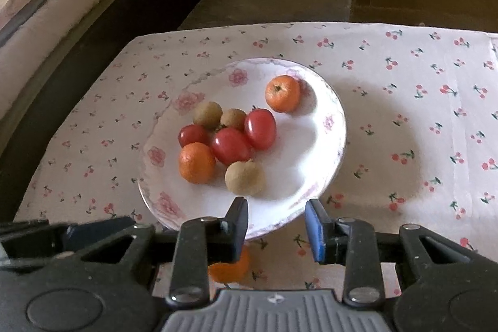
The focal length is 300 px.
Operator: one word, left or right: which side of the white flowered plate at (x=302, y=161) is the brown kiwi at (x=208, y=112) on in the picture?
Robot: left
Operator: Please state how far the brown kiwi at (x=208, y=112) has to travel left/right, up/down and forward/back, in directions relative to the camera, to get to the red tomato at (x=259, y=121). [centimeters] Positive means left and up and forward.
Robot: [-5.0, -1.0, -2.5]
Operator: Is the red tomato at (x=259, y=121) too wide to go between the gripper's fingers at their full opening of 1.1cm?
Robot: Yes
